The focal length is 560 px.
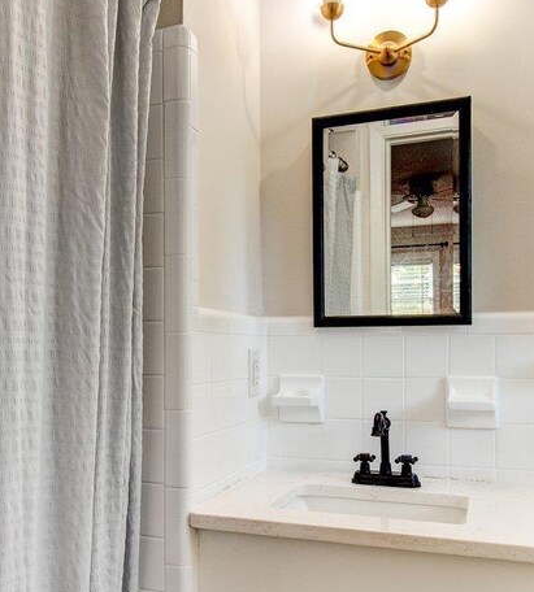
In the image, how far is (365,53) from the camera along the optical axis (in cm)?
164

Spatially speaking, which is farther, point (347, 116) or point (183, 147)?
point (347, 116)

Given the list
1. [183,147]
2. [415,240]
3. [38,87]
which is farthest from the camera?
[415,240]

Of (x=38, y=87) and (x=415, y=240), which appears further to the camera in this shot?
(x=415, y=240)

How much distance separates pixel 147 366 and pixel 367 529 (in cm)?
58

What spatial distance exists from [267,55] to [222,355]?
0.94m

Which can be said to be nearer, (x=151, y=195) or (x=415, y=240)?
(x=151, y=195)

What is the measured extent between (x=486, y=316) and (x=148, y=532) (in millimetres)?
1003

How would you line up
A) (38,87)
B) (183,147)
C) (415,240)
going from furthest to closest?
(415,240) > (183,147) > (38,87)

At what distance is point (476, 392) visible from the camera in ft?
4.71

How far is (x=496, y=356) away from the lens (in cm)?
144

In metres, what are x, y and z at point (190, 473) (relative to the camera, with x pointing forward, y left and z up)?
(1.21, 0.17, -0.39)

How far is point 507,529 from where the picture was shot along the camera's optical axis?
3.43ft

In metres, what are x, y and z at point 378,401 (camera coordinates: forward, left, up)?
(1.54, -0.32, -0.30)

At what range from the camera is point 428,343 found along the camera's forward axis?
1509 millimetres

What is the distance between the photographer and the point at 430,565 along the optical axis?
1.03 m

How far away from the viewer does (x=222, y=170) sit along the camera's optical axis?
1487 millimetres

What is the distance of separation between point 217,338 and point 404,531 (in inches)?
25.0

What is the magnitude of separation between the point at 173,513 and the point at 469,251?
3.23 ft

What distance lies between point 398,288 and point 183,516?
81 centimetres

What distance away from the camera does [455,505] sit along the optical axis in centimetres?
131

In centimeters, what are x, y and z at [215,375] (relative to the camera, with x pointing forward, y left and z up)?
(137, 13, -20)

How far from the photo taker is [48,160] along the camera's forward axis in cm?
102
